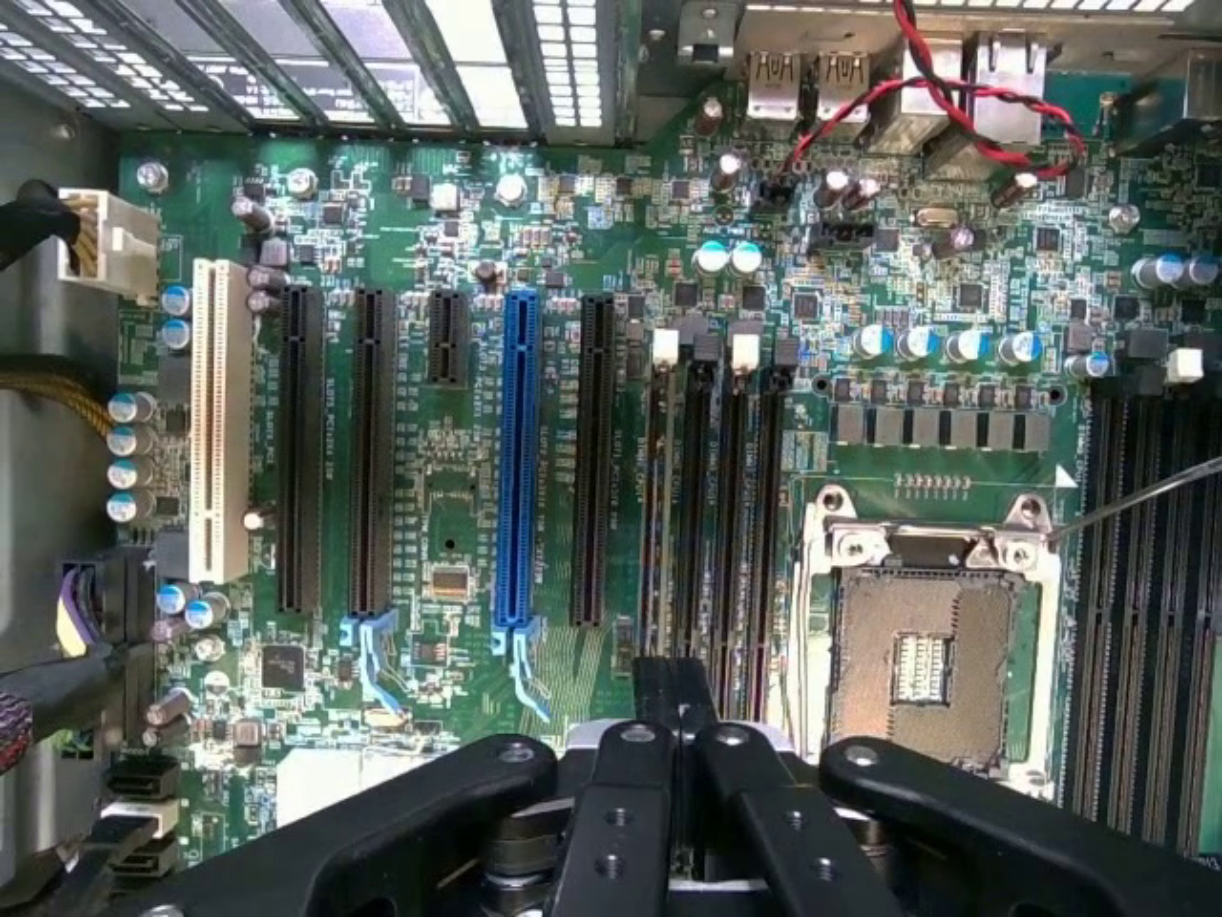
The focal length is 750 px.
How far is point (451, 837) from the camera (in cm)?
9.3
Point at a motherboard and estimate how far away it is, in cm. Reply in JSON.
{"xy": [516, 421], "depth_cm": 20.4}
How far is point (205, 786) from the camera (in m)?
0.22
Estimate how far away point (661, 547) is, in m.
0.21
